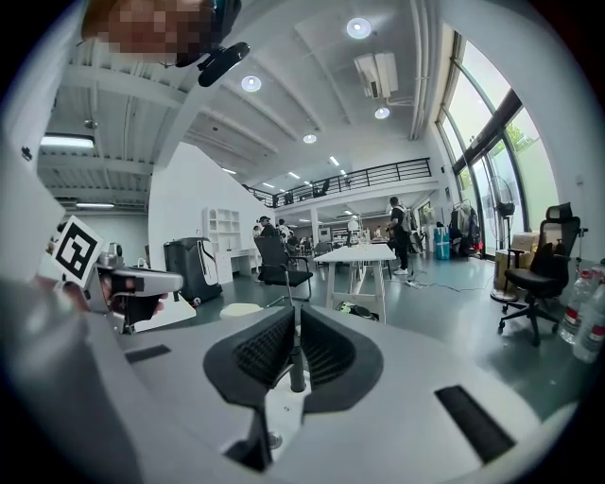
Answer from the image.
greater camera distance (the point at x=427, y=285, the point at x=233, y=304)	point at x=427, y=285
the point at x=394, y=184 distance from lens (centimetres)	447
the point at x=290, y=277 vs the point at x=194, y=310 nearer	point at x=194, y=310
